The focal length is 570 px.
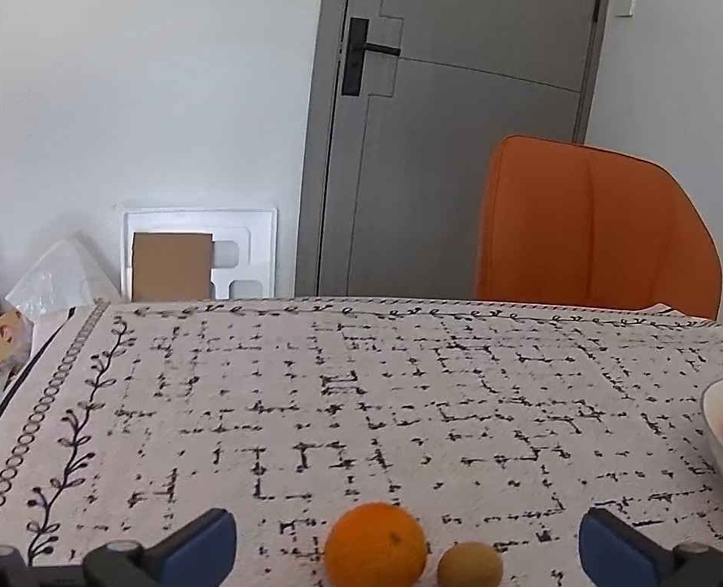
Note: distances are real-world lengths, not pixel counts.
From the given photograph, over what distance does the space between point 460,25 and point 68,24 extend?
1.150m

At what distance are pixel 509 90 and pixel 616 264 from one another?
99.7 cm

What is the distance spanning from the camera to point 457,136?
168.3 cm

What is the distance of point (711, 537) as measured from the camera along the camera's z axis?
24.5 centimetres

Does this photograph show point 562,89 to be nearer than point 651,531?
No

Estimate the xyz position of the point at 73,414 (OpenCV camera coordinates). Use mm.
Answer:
(-178, 67, 311)

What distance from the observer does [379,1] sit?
4.922 ft

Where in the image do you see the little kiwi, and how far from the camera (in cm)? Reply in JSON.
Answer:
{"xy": [470, 571], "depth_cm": 20.7}

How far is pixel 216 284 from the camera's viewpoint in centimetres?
169.5

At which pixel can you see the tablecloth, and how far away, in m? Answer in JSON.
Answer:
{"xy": [417, 391], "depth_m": 0.367}

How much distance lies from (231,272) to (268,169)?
12.90 inches

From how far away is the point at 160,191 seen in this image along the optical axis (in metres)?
1.600

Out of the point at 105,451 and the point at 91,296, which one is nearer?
the point at 105,451

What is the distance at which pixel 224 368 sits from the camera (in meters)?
0.378

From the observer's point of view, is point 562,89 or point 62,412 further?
point 562,89

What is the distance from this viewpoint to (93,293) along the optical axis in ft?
4.779

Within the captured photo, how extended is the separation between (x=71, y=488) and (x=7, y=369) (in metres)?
1.467

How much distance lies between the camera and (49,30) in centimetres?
136.0

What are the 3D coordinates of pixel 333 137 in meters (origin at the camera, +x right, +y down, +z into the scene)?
(-0.086, -0.462, 1.627)
